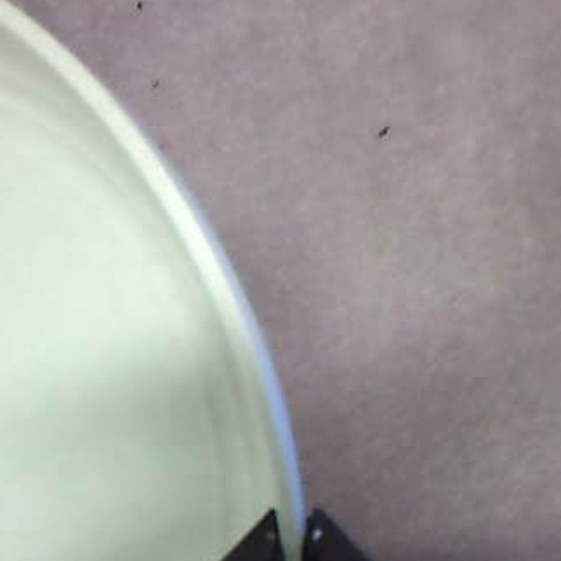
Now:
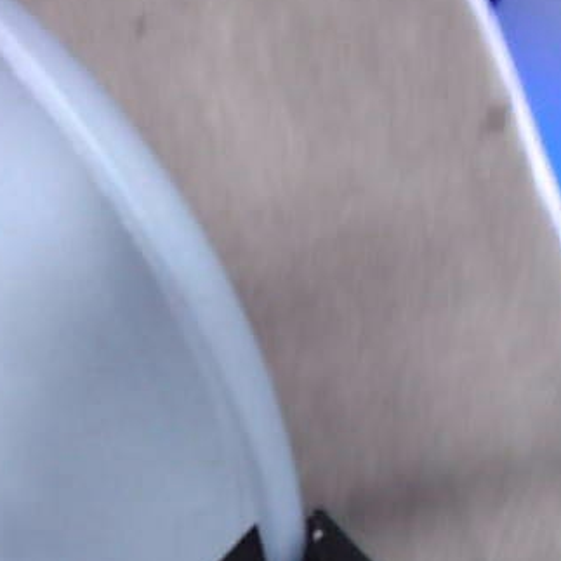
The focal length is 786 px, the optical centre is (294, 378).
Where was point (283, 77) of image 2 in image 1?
[530, 188]
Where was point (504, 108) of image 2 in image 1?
out of view
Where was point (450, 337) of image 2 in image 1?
out of view
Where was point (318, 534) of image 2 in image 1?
on the gripper
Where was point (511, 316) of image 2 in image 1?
out of view
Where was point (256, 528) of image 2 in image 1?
on the gripper
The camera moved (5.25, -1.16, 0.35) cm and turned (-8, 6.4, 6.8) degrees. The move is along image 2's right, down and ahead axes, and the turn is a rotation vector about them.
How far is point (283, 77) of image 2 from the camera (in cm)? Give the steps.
Match in image 1: (530, 188)
Lens distortion: small
Without the rotation = (530, 188) rotated by (8, -6.4, -6.8) degrees = (415, 51)
Disparity in x = 415 − 283 = 132 px
Pixels from centre = 415 − 294 = 121 px
Depth = (focal length × move right − pixels from centre × move ahead) / disparity = (786 × 5.25 − 121 × 0.35) / 132 = (4126.5 − 42.35) / 132 = 4084.15 / 132 = 30.9 cm
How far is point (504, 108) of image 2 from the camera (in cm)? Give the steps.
Match in image 1: out of view, so can't triangulate
Depth by eye ≈ 28.0 cm
